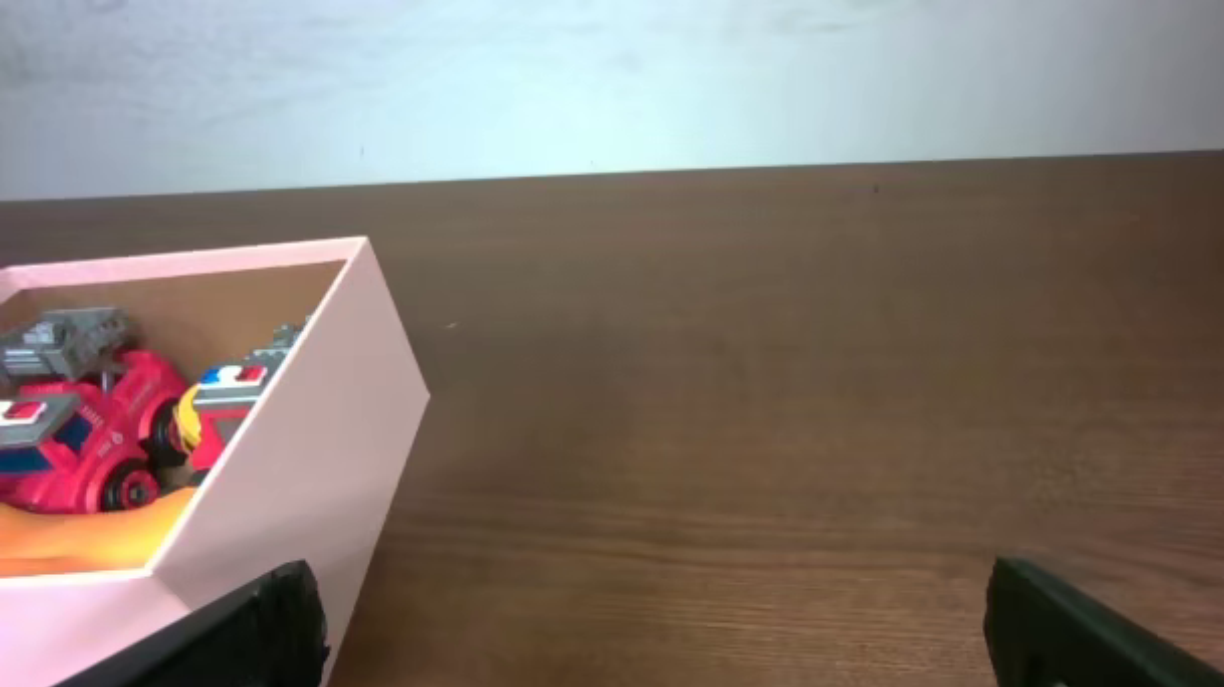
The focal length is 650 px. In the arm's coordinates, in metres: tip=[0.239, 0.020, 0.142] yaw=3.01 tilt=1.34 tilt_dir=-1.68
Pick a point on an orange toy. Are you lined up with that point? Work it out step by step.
Orange toy: pixel (109, 541)
Spot straight below the gripper: below the image
Gap right in the image: about -0.207 m
Gap up in the image: about 0.092 m
Image right, in the arm's axes = (cos(yaw), sin(yaw)) = (cos(3.01), sin(3.01)) = (-0.991, 0.131)
Image up, in the arm's axes = (-sin(yaw), cos(yaw)) = (-0.131, -0.991)
Move = gap right * image right + gap up * image up = -0.207 * (-0.991, 0.131) + 0.092 * (-0.131, -0.991) = (0.193, -0.118) m
New position = tip + move = (0.239, 0.020) + (0.193, -0.118) = (0.432, -0.098) m
Length of the move = sqrt(0.193^2 + (-0.118)^2) = 0.226 m
Lined up (within 0.02 m)? 0.226 >= 0.02, so no
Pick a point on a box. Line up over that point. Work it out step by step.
Box: pixel (292, 499)
Spot straight below the gripper: below the image
Gap right in the image: about -0.133 m
Gap up in the image: about 0.098 m
Image right, in the arm's axes = (cos(yaw), sin(yaw)) = (cos(3.01), sin(3.01)) = (-0.991, 0.131)
Image up, in the arm's axes = (-sin(yaw), cos(yaw)) = (-0.131, -0.991)
Move = gap right * image right + gap up * image up = -0.133 * (-0.991, 0.131) + 0.098 * (-0.131, -0.991) = (0.119, -0.115) m
New position = tip + move = (0.239, 0.020) + (0.119, -0.115) = (0.358, -0.095) m
Length of the move = sqrt(0.119^2 + (-0.115)^2) = 0.165 m
Lined up before moving (within 0.02 m)? 0.165 >= 0.02, so no
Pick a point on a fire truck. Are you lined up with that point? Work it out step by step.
Fire truck: pixel (87, 418)
Spot straight below the gripper: below the image
Gap right in the image: about -0.248 m
Gap up in the image: about 0.148 m
Image right, in the arm's axes = (cos(yaw), sin(yaw)) = (cos(3.01), sin(3.01)) = (-0.991, 0.131)
Image up, in the arm's axes = (-sin(yaw), cos(yaw)) = (-0.131, -0.991)
Move = gap right * image right + gap up * image up = -0.248 * (-0.991, 0.131) + 0.148 * (-0.131, -0.991) = (0.226, -0.179) m
New position = tip + move = (0.239, 0.020) + (0.226, -0.179) = (0.465, -0.159) m
Length of the move = sqrt(0.226^2 + (-0.179)^2) = 0.288 m
Lined up (within 0.02 m)? 0.288 >= 0.02, so no
